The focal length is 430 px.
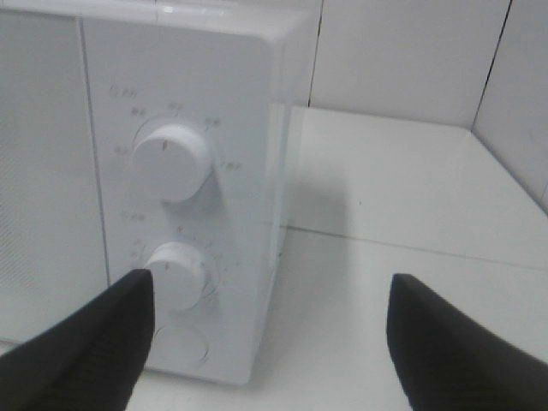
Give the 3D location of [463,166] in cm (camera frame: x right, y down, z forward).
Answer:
(32.0, -3.9, 72.8)

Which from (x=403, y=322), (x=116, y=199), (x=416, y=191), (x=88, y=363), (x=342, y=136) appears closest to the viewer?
(x=88, y=363)

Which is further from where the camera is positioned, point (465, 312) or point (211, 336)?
point (465, 312)

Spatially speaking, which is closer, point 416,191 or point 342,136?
point 416,191

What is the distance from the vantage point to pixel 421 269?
45.2 centimetres

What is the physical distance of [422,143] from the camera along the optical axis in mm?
817

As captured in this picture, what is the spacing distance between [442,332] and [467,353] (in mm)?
10

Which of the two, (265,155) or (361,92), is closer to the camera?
(265,155)

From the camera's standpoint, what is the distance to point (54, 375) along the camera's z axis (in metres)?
0.066

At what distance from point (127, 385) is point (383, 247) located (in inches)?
16.26

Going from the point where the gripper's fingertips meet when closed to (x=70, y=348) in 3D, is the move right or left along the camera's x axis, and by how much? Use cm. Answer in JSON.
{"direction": "left", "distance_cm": 3.5}

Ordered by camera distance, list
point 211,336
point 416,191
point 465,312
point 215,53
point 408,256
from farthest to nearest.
point 416,191 → point 408,256 → point 465,312 → point 211,336 → point 215,53

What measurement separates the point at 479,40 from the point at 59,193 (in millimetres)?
802

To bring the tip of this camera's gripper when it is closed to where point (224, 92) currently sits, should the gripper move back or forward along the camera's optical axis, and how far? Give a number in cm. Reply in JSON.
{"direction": "forward", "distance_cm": 8.4}

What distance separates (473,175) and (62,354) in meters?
0.721

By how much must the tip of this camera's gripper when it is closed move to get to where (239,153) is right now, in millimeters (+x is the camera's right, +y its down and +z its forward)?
(-18, -50, 97)

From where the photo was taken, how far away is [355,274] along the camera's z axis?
433 millimetres

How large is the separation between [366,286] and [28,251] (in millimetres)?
290

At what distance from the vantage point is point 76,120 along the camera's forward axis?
0.726 ft

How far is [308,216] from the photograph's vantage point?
526mm

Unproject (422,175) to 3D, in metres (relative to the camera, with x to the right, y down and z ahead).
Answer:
(0.234, -0.022, 0.676)

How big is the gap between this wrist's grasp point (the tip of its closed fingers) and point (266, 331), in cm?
24.8

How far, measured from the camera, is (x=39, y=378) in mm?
65

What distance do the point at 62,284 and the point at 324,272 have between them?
244 millimetres

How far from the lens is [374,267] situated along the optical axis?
1.464ft

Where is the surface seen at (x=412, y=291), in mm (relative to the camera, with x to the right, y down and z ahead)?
(34, 25, 107)

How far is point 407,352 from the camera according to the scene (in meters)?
0.107
